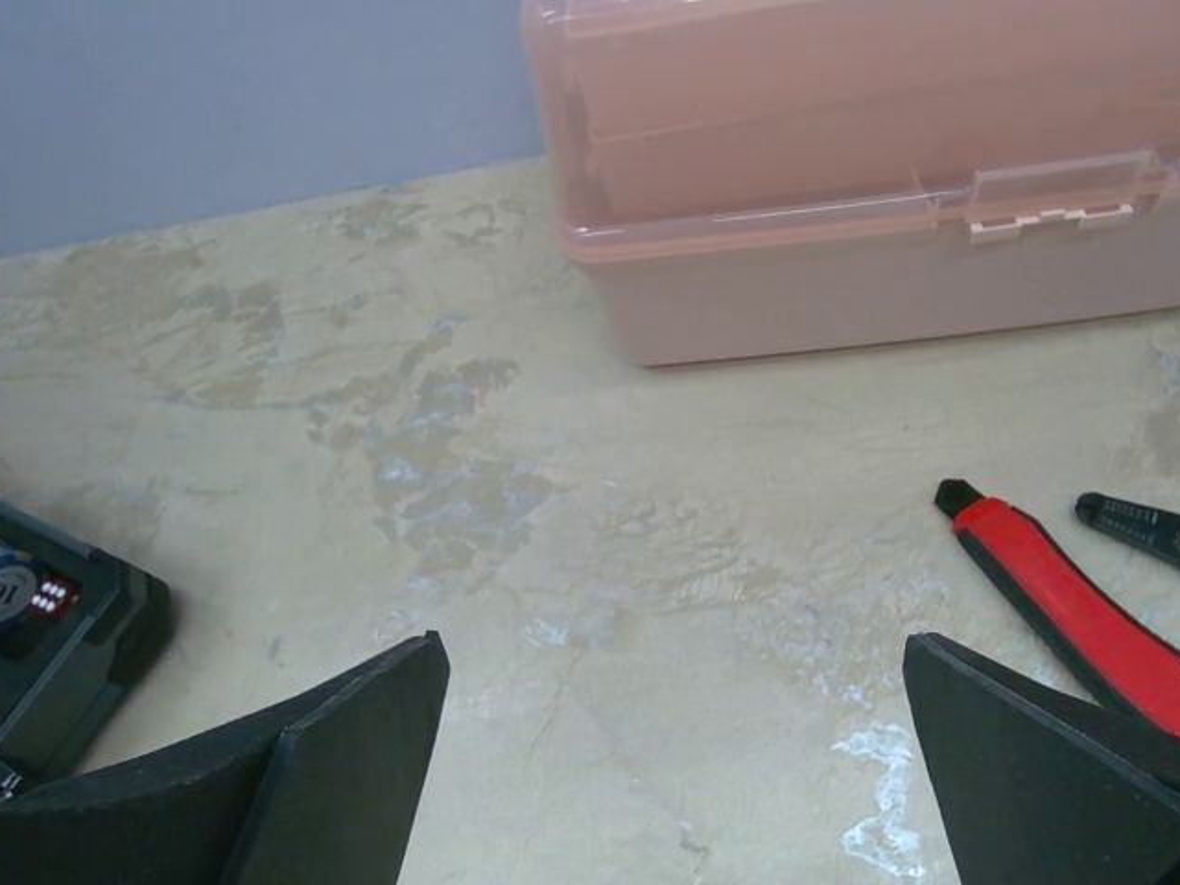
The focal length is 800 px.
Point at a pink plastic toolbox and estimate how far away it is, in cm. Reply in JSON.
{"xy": [860, 170], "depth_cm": 34.0}
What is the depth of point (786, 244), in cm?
34.9
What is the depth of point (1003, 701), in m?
0.102
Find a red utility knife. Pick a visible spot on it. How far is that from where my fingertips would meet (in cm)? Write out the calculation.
Where the fingertips would meet: pixel (674, 650), depth ≈ 14.6 cm
Red utility knife: pixel (1136, 673), depth ≈ 32.3 cm
Forward = object depth − fingertip depth = 32.3 − 14.6 = 17.7 cm
Right of the fingertips ≈ 18.5 cm
Down from the fingertips ≈ 5.4 cm
Straight-line distance = √(forward² + right² + down²) = √(17.7² + 18.5² + 5.4²) = 26.2 cm
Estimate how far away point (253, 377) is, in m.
0.489
